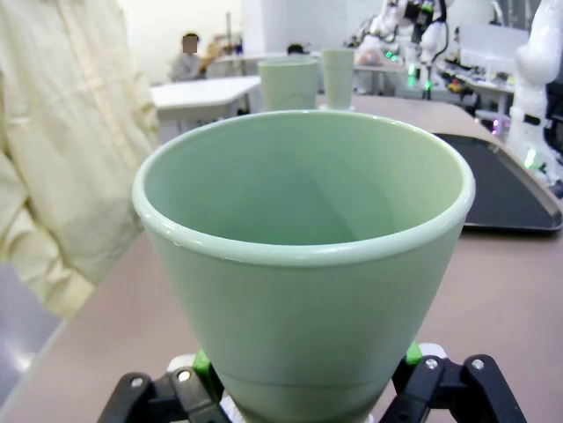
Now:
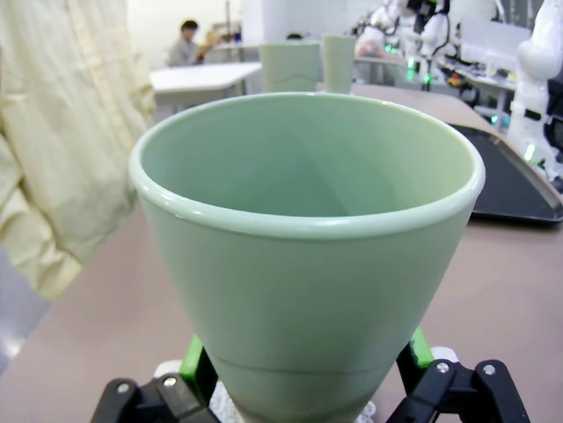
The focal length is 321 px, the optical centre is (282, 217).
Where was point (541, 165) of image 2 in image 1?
[542, 169]
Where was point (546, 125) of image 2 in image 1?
[546, 129]
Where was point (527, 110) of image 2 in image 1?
[526, 115]
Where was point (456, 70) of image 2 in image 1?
[457, 76]
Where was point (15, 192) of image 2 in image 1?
[21, 212]
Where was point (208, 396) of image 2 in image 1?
on the gripper
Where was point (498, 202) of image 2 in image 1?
[496, 213]
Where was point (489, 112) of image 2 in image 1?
[490, 115]
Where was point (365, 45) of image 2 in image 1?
[365, 54]
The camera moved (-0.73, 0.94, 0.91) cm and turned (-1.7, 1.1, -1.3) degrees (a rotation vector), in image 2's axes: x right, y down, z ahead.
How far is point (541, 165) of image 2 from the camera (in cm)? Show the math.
Same point in image 1: (542, 169)
Lens distortion: too large to triangulate
Estimated depth ~ 69.8 cm
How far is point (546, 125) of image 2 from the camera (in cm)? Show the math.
Same point in image 1: (546, 129)
Lens distortion: too large to triangulate
Estimated depth ~ 67.2 cm
